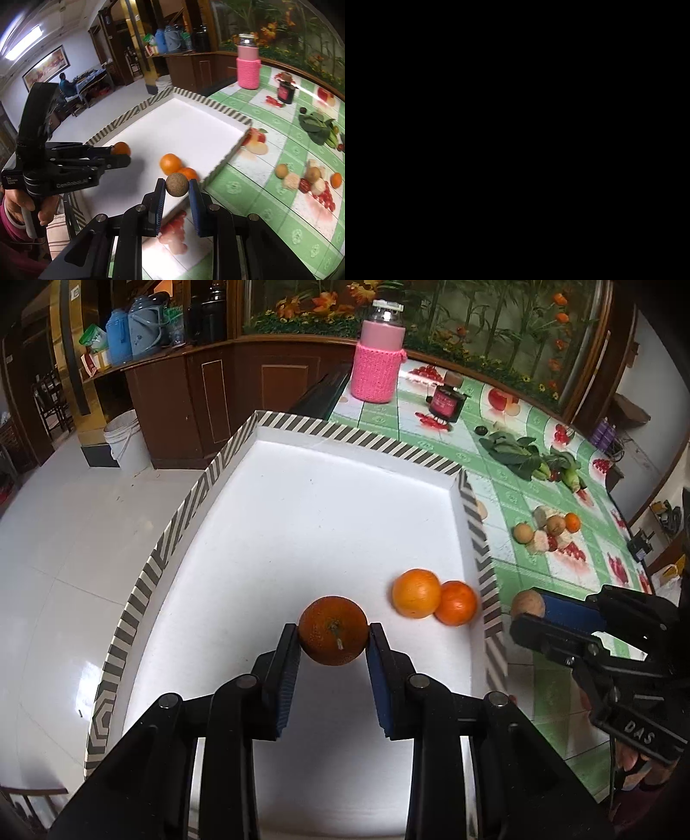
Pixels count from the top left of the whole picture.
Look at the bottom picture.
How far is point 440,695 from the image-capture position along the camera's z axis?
0.069 meters

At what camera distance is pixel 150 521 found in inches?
44.04

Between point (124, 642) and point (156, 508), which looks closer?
point (124, 642)

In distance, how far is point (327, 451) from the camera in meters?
0.257

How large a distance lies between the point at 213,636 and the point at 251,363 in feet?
4.420

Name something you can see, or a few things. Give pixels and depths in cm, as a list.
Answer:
- tray [302,504]: 21.8 cm
- pink bottle [378,353]: 30.9 cm
- small brown fruit [527,604]: 11.1 cm
- green checked table [508,496]: 29.4 cm
- dark orange [333,636]: 10.6 cm

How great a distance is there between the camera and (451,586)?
0.171m

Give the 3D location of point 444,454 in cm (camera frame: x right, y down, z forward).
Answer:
(15.5, -14.9, 32.1)

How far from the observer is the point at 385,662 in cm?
8.9

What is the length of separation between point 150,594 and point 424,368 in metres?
0.624

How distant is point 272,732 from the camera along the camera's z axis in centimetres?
6.6

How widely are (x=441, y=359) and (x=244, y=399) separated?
1015mm

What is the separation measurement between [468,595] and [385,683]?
119mm

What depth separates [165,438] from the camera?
1170 millimetres

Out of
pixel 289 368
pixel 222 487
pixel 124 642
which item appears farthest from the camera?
pixel 289 368

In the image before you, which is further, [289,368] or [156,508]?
[156,508]

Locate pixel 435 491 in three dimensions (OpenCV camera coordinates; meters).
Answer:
(0.111, -0.077, 0.265)

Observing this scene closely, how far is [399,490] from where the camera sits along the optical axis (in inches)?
9.90
